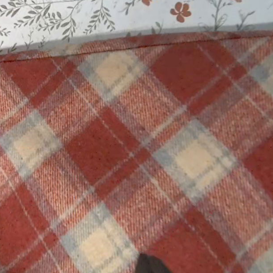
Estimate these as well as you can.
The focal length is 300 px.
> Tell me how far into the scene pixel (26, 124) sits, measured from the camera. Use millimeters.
274 mm
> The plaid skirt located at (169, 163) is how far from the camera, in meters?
0.274 m
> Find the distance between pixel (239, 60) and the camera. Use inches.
10.9 in
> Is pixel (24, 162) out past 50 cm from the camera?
no
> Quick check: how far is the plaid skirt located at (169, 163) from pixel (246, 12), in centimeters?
14.1 cm
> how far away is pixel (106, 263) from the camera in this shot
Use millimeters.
264 mm
